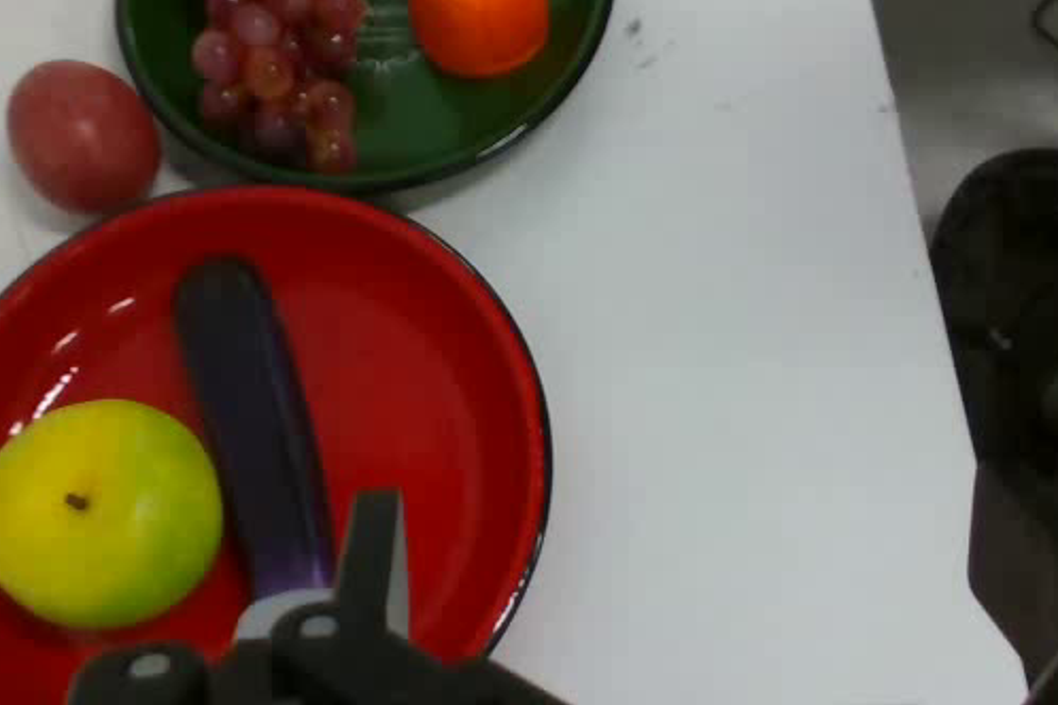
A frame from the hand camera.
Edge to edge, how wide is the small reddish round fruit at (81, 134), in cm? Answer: About 5.4 centimetres
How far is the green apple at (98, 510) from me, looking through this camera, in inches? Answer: About 17.0 inches
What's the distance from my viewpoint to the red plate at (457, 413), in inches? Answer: About 19.3 inches
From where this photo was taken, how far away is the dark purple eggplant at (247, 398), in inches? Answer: About 18.6 inches
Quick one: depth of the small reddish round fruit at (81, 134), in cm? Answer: About 50.9 centimetres
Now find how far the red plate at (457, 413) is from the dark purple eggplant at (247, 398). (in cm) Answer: About 7.9 centimetres
